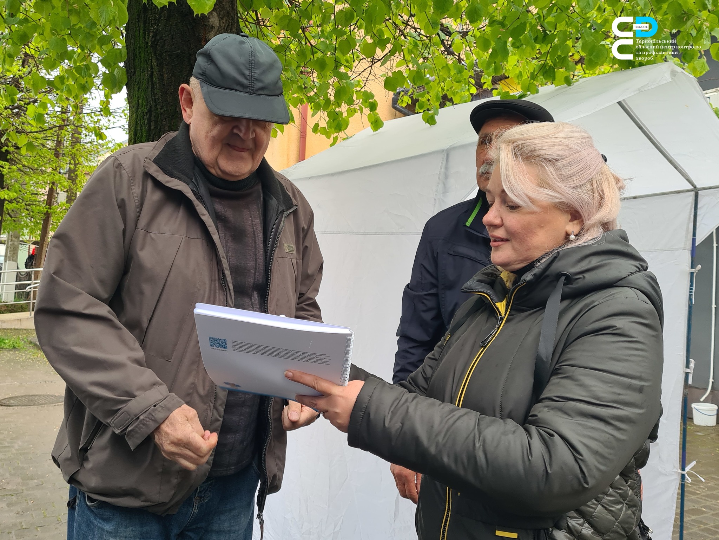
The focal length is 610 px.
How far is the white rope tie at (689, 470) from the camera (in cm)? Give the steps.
Endpoints: (693, 460), (703, 482)
Real size ≈ 11.4 cm
Size in pixels = sqrt((703 - 693)^2 + (482 - 460)^2) = 24 px
Depth = focal length * real size / size in pixels = 610 * 11.4 / 24 = 289.8 cm
